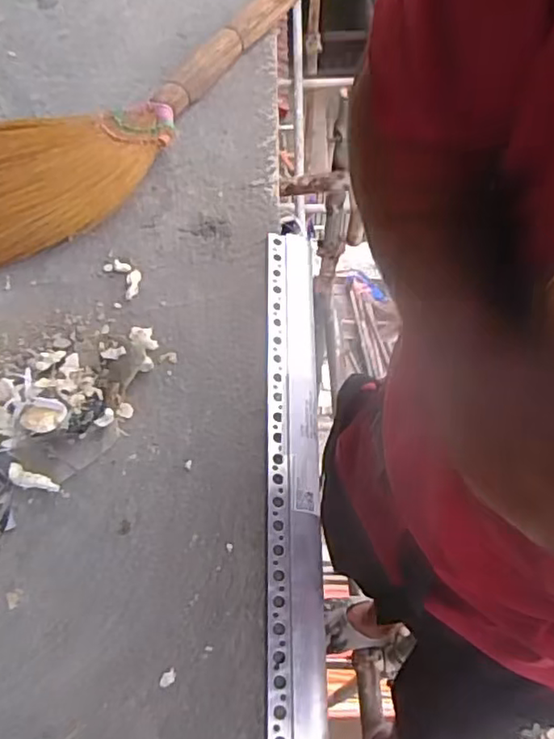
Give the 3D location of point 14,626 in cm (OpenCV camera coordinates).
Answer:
(-20.0, 19.5, 43.7)

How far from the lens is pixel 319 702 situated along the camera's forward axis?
1.356 ft

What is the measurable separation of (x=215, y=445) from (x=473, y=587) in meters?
0.23

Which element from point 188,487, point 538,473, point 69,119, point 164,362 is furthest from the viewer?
point 69,119

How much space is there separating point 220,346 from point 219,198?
18.7cm

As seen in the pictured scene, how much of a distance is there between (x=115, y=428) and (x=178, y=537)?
11.4cm

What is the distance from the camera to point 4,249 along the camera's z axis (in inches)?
23.74

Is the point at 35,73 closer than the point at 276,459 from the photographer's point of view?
No

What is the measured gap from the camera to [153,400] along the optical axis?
1.783 ft

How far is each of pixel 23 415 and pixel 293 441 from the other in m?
0.23

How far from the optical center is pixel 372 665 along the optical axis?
3.925 feet

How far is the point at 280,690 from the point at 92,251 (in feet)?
1.48

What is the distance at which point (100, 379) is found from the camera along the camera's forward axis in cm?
53.9

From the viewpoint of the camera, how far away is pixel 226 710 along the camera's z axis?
0.41 meters

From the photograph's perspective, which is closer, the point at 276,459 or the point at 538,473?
the point at 538,473

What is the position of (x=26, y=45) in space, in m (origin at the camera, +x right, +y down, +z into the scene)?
(-0.319, -0.405, 0.812)

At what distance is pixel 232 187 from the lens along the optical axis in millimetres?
682

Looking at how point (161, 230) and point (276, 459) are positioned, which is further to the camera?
point (161, 230)

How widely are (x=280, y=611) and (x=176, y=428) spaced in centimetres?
18.1

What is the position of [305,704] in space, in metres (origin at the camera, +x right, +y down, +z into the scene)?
(0.020, 0.237, 0.410)

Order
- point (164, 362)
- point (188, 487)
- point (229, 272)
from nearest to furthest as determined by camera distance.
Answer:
point (188, 487) → point (164, 362) → point (229, 272)

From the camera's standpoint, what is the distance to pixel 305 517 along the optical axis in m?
0.48

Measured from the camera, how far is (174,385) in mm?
551
